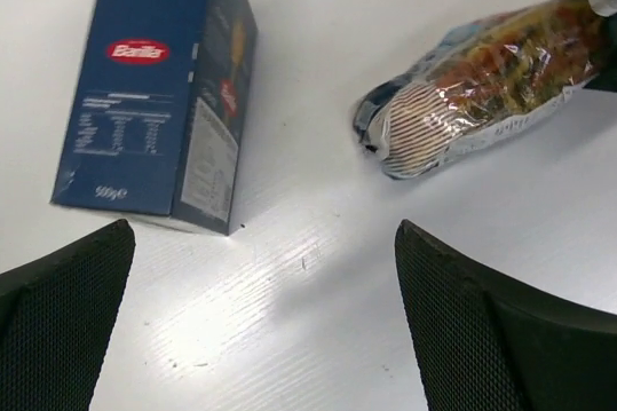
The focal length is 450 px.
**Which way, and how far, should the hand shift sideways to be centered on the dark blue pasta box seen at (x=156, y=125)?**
67 millimeters left

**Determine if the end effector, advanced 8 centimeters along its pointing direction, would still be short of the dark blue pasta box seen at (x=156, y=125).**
Yes

